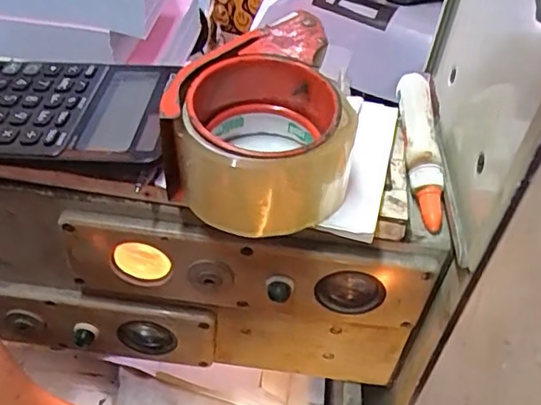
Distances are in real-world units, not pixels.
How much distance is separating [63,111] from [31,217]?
7.3 centimetres

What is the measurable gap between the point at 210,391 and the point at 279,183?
319mm

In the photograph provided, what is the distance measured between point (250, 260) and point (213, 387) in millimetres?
227

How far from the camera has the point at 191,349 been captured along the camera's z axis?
42.1cm

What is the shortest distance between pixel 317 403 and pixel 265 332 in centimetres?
14.7

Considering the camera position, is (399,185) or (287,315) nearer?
(399,185)

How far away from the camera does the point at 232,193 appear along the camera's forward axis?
0.895 feet

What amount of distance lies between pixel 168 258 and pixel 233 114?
100mm

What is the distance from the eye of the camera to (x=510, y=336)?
0.079m

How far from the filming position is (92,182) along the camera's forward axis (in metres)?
0.327

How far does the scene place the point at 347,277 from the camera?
13.64 inches

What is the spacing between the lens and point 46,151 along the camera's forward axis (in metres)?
0.310

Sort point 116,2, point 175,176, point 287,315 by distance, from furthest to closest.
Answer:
point 116,2, point 287,315, point 175,176

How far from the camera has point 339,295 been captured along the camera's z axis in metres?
0.350

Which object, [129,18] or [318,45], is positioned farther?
[129,18]

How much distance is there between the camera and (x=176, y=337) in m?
0.411

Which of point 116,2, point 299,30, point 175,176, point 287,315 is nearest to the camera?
point 175,176

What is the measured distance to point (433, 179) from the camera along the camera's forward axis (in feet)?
1.132

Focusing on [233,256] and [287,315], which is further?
[287,315]

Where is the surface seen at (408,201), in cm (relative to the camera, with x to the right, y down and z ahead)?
(8.2, -0.1, 33.1)

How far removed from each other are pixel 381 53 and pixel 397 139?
2.008 feet

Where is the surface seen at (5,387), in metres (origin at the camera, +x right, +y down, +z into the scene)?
(-0.126, 0.088, 0.264)

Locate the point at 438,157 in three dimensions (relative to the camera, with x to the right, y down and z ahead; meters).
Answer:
(0.103, -0.028, 0.342)
